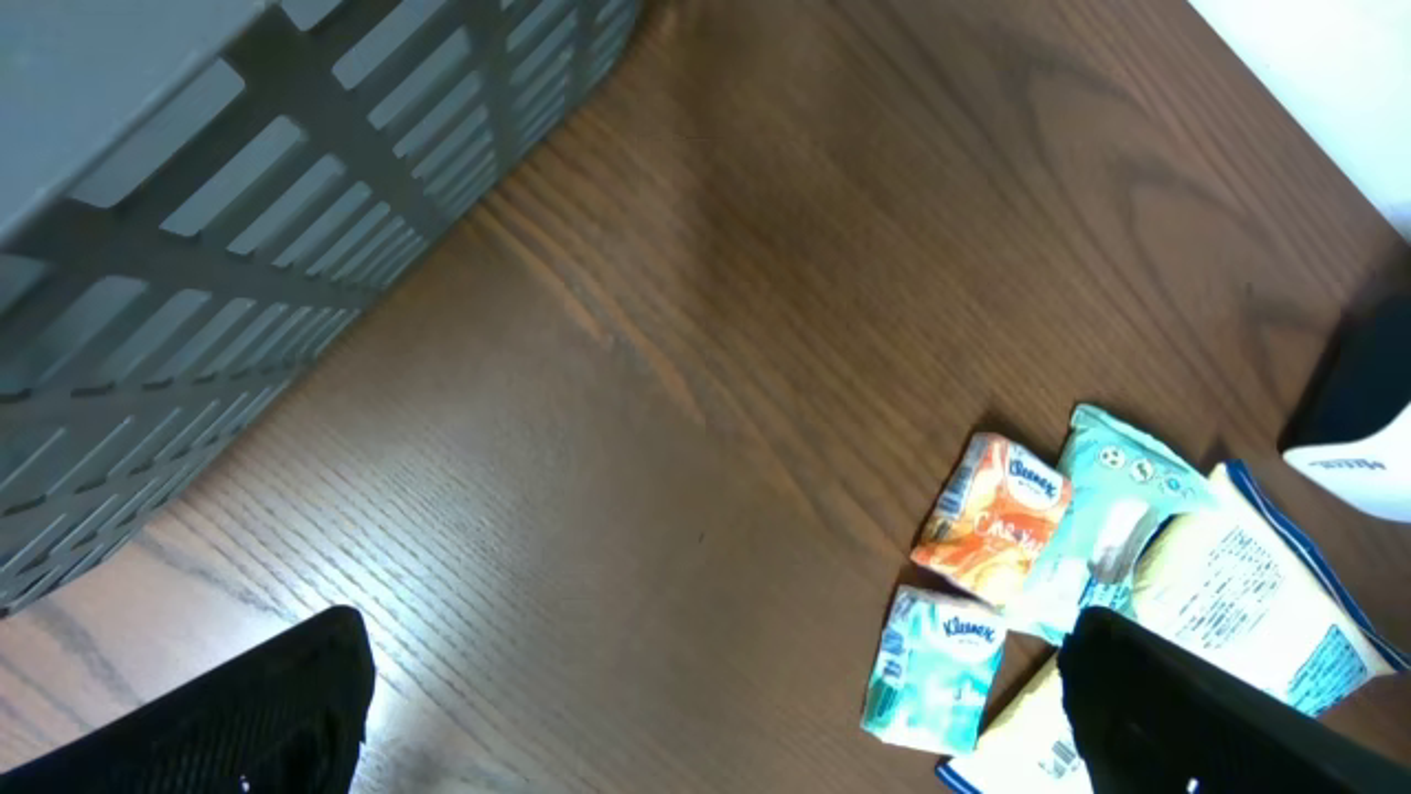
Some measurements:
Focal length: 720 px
Operator: What does the Kleenex pack seen at x=938, y=660 measure across? No need to be exact. Spell it out.
Robot: Six centimetres
Operator: Of the wooden table seen at x=660, y=331 and the grey slatted basket seen at x=243, y=199, which sits deeper in the scene?
Robot: The wooden table
Operator: The white bag seen at x=1259, y=594 to the orange packet seen at x=995, y=512, how far? No need to be exact. Spell it out.
Robot: Fourteen centimetres
